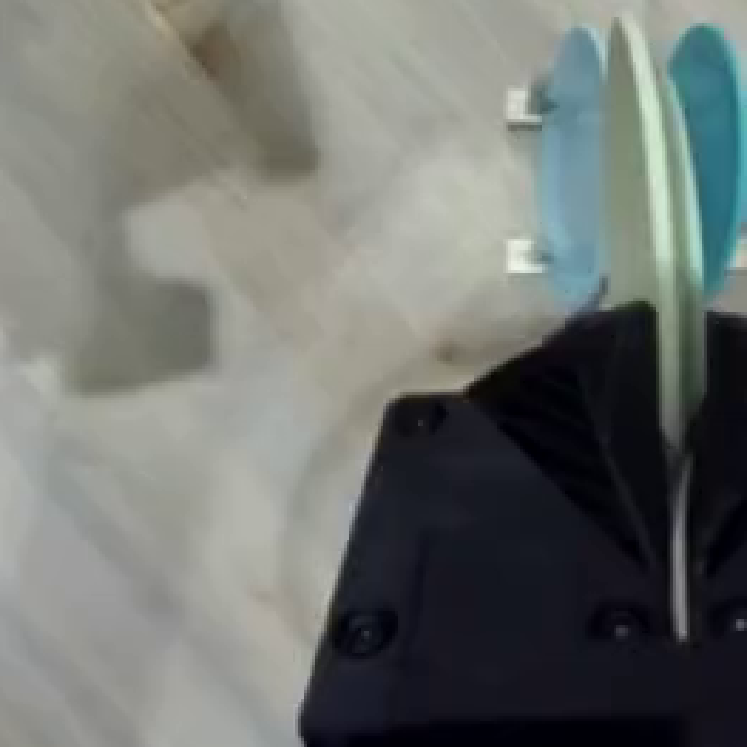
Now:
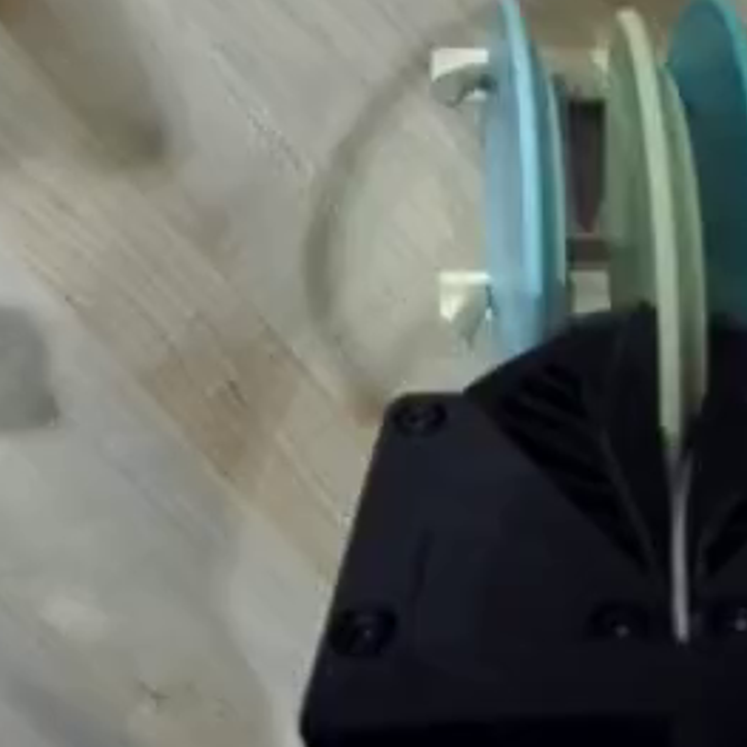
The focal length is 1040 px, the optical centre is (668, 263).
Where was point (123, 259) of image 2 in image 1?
[278, 242]
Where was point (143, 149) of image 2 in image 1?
[301, 163]
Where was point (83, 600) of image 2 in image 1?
[219, 514]
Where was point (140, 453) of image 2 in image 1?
[276, 389]
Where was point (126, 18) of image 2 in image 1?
[296, 76]
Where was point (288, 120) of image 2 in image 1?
[402, 144]
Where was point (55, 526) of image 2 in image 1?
[204, 452]
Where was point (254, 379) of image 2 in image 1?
[366, 330]
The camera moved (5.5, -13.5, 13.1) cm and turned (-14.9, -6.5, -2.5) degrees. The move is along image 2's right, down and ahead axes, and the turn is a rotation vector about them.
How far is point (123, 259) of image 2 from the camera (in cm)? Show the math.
Same point in image 1: (278, 242)
Lens distortion: small
Without the rotation = (278, 242) rotated by (14.9, 6.5, 2.5) degrees = (402, -46)
Parallax in y = -46 - 259 = -305 px
Pixels from centre = -46 - 263 = -309 px
Depth = (focal length × move down - pixels from centre × move ahead) / parallax = (1040 × (-13.5) - (-309) × 13.1) / (-305) = (-14040 - (-4047.9)) / (-305) = -9992.1 / (-305) = 32.8 cm
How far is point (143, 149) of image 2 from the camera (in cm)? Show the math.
Same point in image 1: (301, 163)
Lens distortion: small
Without the rotation = (301, 163) rotated by (14.9, 6.5, 2.5) degrees = (422, -130)
Parallax in x = 422 - 143 = 279 px
Pixels from centre = 422 - 668 = -246 px
Depth = (focal length × move right - pixels from centre × move ahead) / parallax = (1040 × 5.5 - (-246) × 13.1) / 279 = (5720 - (-3222.6)) / 279 = 8942.6 / 279 = 32.1 cm
